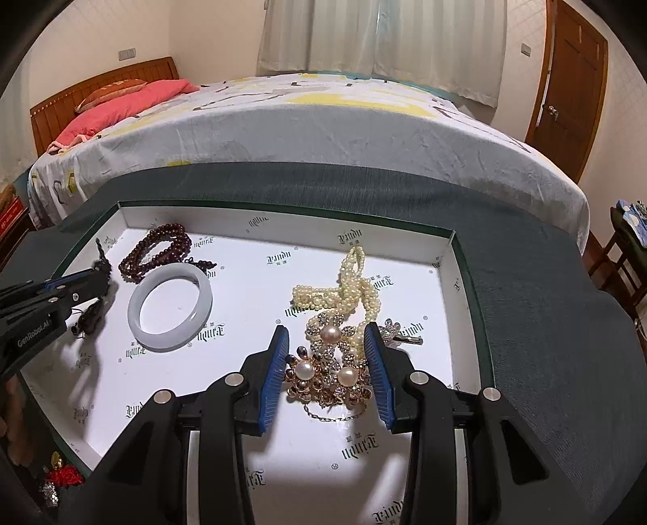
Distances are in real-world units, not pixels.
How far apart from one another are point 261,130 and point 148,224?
233 millimetres

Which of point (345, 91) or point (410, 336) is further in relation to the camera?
point (345, 91)

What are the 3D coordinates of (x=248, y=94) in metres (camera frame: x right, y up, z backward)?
(-0.226, 0.512, -0.559)

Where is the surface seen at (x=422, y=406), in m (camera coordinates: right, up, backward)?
(0.029, -0.041, -0.062)

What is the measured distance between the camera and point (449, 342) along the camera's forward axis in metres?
0.14

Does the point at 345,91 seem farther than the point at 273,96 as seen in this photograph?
Yes

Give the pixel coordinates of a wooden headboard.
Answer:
[101, 79]

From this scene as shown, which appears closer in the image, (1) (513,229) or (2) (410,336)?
(2) (410,336)

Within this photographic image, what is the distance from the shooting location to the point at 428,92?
3.889 feet

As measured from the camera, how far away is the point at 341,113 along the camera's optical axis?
12.15 inches

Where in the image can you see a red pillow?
(134, 99)

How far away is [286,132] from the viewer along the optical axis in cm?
33.3

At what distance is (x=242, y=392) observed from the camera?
0.231 feet

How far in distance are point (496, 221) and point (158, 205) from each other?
0.39 meters

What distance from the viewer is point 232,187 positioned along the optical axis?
28.4cm

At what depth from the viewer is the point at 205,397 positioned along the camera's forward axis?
0.06m

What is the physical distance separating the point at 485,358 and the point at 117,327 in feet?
0.78

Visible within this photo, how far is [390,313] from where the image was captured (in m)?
0.15

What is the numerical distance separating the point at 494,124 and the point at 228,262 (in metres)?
2.01
